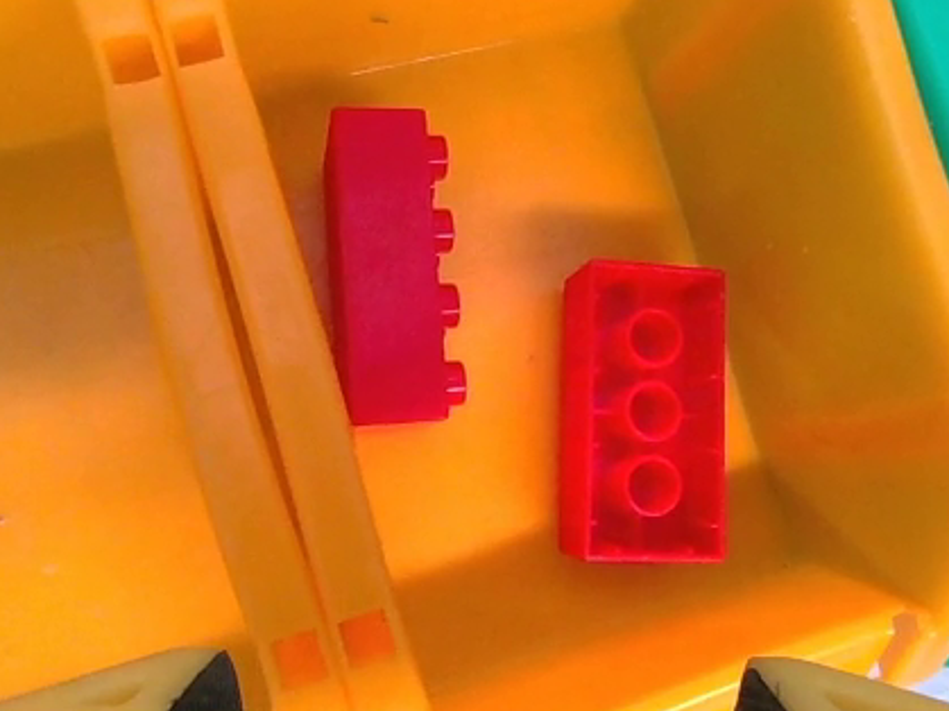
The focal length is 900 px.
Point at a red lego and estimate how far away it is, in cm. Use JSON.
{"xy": [642, 431], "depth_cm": 19.5}
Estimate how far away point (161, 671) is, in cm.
8.4
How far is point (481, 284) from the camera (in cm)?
21.2
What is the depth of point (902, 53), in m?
0.15
